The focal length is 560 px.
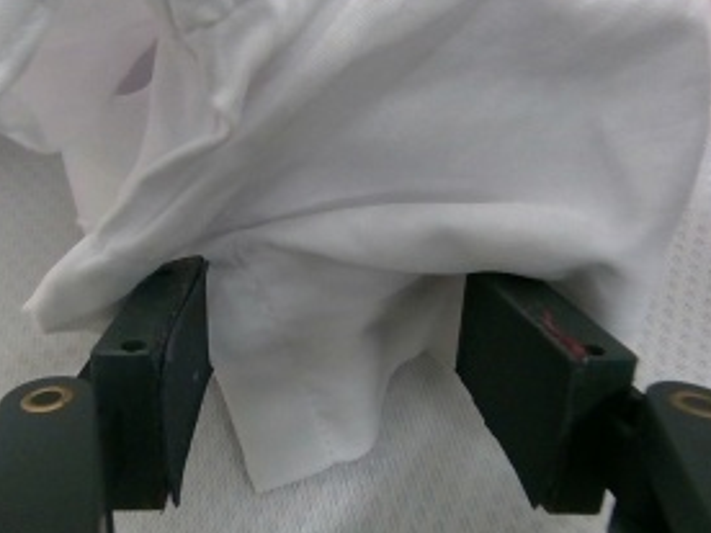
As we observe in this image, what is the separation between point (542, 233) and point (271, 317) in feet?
0.152

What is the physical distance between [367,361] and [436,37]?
0.063 metres

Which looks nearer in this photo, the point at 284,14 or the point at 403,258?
the point at 284,14

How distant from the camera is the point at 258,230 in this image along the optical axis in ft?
0.302

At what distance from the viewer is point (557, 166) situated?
89 mm

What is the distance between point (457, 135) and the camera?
0.282ft

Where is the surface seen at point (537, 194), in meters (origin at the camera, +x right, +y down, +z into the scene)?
(0.028, -0.011, 0.091)

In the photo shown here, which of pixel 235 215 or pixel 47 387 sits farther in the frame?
pixel 235 215

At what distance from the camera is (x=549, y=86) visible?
0.083 meters

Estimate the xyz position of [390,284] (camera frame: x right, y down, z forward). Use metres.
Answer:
(0.006, 0.003, 0.101)

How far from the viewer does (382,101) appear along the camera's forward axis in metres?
0.082

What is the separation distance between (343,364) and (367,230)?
0.032 metres

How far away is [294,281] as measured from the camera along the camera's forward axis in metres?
0.097

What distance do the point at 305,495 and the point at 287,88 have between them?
0.086 metres

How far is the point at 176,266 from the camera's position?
0.090 metres

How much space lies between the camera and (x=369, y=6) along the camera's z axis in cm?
7.2

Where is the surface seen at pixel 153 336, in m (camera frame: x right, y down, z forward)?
(-0.026, 0.009, 0.070)

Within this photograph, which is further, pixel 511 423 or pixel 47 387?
pixel 511 423

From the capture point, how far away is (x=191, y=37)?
0.070 meters

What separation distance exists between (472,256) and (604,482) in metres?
0.036
